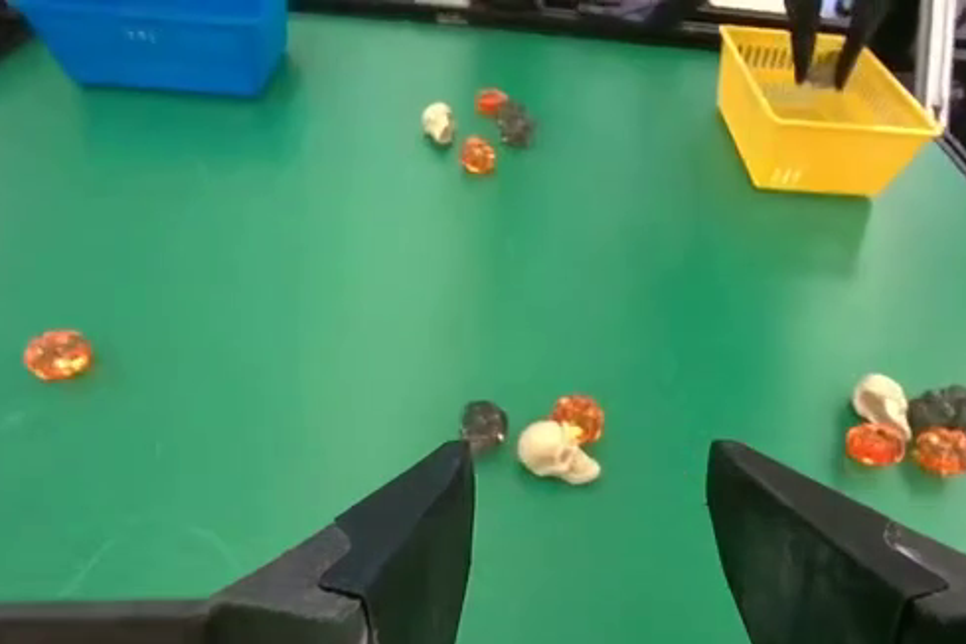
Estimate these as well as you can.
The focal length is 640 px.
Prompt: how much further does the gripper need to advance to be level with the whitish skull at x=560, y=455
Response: About 13.2 cm.

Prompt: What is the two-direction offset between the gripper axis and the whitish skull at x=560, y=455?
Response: 0.1 cm to the right, 6.7 cm down.

